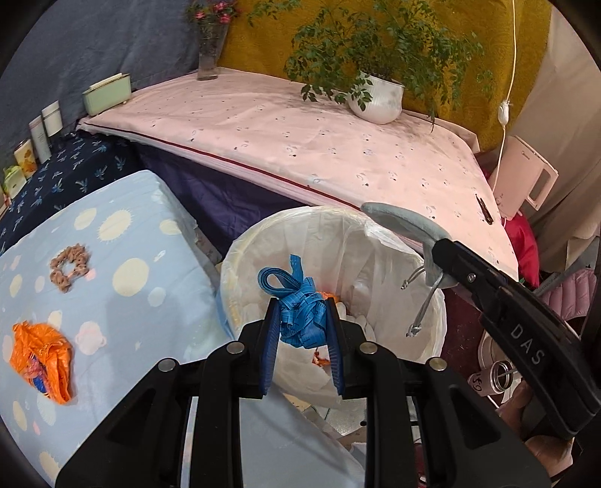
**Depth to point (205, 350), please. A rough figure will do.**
19 cm.

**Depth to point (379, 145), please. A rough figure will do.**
46 cm.

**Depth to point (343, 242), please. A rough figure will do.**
34 cm.

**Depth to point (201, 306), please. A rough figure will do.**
21 cm.

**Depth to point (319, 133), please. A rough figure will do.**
44 cm.

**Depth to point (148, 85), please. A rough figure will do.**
69 cm.

